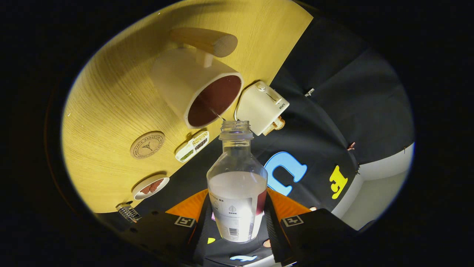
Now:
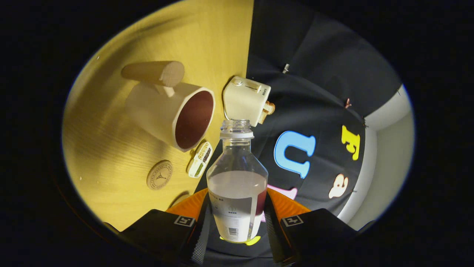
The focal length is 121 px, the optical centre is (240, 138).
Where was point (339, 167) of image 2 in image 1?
[316, 200]
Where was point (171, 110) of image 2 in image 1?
[199, 80]
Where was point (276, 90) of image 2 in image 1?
[291, 110]
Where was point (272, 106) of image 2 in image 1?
[282, 123]
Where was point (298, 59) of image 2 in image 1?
[326, 88]
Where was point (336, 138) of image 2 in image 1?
[326, 174]
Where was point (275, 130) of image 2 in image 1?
[274, 147]
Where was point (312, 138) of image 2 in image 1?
[304, 166]
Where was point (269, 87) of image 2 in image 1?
[287, 103]
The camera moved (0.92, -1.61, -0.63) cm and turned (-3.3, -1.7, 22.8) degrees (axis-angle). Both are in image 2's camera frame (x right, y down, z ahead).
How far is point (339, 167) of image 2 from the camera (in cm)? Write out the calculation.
Match in image 1: (316, 200)
Lens distortion: too large to triangulate
Estimated depth ~ 70.0 cm
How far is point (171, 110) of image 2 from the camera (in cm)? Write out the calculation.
Match in image 1: (199, 80)
Lens distortion: too large to triangulate
Estimated depth ~ 9.1 cm
